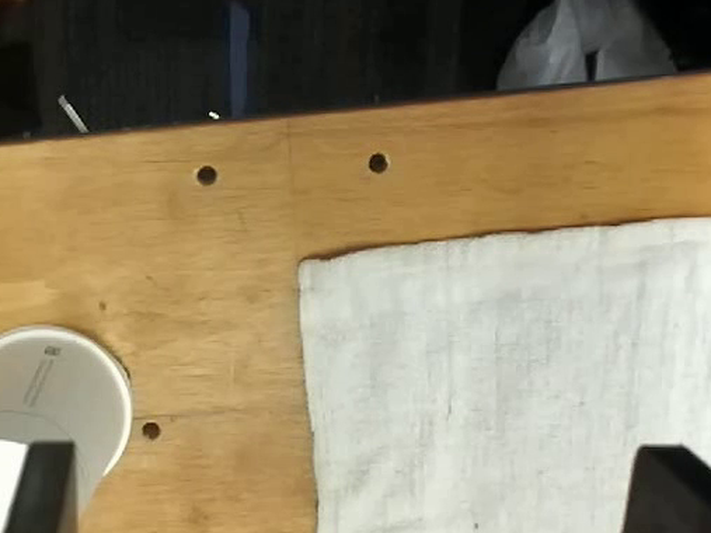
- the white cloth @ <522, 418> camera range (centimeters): 53.5
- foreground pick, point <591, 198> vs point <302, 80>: point <591, 198>
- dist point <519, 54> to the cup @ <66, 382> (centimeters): 97.1
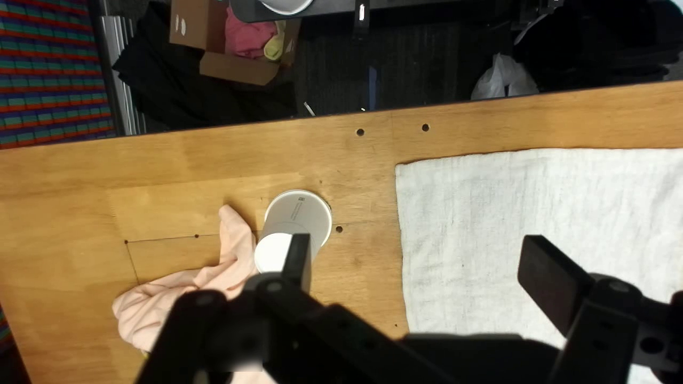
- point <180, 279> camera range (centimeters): 55.5
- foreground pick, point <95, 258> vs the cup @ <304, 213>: cup @ <304, 213>
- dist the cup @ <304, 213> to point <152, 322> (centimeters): 26.4
